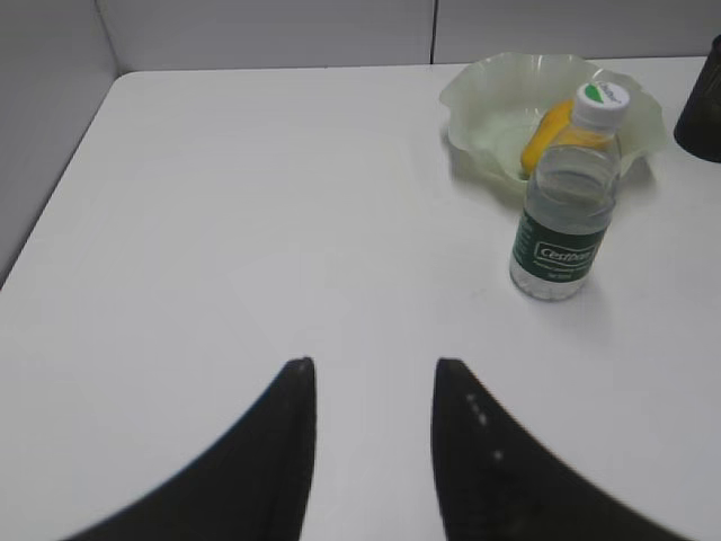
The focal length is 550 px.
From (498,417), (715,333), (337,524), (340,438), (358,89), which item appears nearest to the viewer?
(498,417)

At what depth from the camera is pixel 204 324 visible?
17.04 inches

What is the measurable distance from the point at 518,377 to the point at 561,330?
56 mm

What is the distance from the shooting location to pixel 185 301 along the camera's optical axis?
44.9cm

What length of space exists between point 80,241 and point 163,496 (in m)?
0.483

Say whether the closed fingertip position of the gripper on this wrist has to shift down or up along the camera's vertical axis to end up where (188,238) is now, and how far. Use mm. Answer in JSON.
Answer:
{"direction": "up", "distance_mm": 43}

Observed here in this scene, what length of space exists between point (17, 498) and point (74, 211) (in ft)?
0.877

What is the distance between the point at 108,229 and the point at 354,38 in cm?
36.6

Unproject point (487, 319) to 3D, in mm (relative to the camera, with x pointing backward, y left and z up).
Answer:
(-432, -98, -54)

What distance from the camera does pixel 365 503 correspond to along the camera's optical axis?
340 millimetres

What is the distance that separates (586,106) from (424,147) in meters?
0.260

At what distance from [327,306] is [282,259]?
2.55 inches

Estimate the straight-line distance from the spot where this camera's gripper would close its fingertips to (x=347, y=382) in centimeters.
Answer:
28.3

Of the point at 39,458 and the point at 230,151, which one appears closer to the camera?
the point at 39,458

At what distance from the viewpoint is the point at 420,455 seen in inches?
14.13

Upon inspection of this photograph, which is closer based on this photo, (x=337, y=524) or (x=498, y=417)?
(x=498, y=417)

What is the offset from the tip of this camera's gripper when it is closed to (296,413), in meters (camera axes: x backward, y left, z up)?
(0.027, 0.013, 0.004)

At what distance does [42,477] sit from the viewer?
35.4 cm

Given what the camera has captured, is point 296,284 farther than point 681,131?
No

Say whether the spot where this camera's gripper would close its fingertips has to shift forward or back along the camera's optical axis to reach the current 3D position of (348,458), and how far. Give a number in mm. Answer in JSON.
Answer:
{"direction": "forward", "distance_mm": 238}

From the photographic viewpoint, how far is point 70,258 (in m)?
0.483

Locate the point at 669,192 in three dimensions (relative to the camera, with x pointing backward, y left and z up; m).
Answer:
(-0.530, -0.293, 0.056)

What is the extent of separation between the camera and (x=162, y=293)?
1.491 ft

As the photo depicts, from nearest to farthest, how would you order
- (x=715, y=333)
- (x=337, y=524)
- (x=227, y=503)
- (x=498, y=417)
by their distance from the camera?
(x=227, y=503) → (x=498, y=417) → (x=337, y=524) → (x=715, y=333)

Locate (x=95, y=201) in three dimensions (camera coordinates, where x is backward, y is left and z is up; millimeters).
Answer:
(-533, 254, 47)

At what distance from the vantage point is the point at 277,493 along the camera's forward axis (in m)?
0.080

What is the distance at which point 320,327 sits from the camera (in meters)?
0.429
